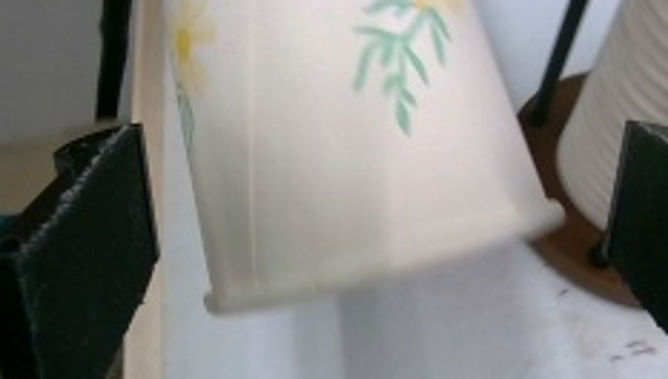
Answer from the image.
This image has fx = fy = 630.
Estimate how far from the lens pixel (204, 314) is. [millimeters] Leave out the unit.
224

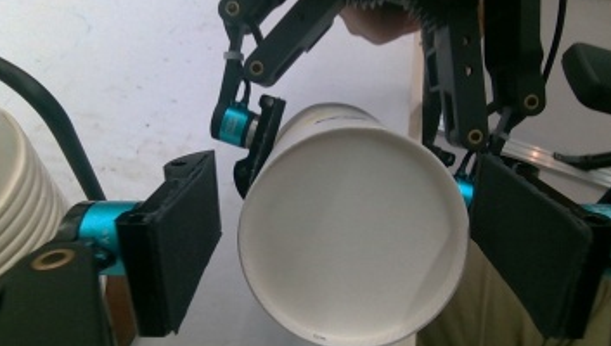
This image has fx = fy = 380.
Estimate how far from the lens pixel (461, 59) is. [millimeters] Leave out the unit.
131

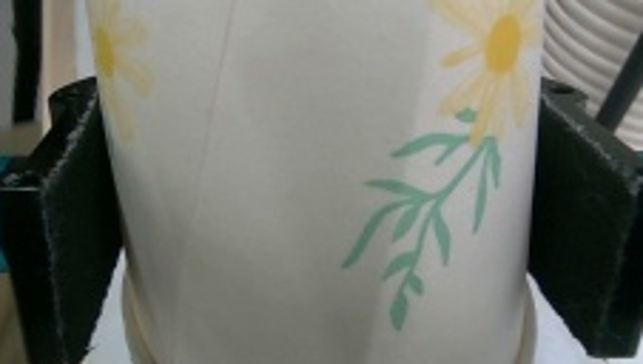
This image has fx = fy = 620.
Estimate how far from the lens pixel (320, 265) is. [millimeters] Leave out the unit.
76

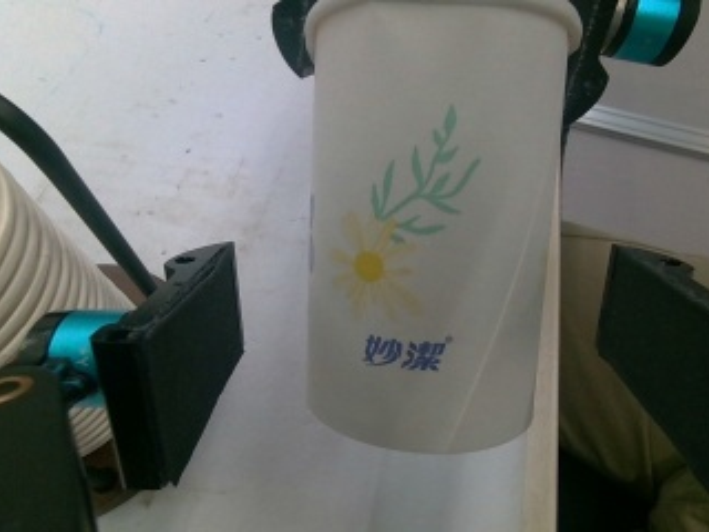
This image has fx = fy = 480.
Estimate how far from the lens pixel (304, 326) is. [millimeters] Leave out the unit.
222

